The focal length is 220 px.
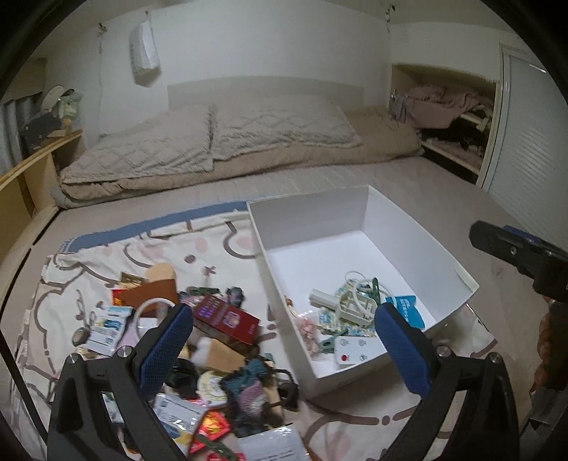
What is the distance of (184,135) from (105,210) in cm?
39.7

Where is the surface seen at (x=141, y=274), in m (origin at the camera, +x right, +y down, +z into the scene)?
(-0.273, 0.068, 0.355)

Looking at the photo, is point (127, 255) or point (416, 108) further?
point (416, 108)

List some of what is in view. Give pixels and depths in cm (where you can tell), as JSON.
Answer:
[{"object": "red carton", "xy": [227, 319], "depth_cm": 25.8}, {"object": "patterned blanket", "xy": [71, 270]}]

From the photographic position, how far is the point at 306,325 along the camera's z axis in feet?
0.93

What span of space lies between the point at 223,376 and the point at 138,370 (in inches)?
8.14

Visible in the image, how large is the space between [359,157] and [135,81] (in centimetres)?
113.0

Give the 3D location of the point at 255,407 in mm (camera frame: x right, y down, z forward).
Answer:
(-28, 176, 177)

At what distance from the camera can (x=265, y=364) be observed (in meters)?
0.21

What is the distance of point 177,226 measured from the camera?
0.45m

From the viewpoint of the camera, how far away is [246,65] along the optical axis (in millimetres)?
800

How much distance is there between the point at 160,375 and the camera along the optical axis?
0.218 feet

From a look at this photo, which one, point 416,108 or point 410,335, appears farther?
point 416,108

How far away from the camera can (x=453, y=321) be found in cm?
26.4

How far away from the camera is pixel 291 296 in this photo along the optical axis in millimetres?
332

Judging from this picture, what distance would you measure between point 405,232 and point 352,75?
1.17 meters

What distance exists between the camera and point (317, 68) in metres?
0.90

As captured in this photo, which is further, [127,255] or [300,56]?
[300,56]
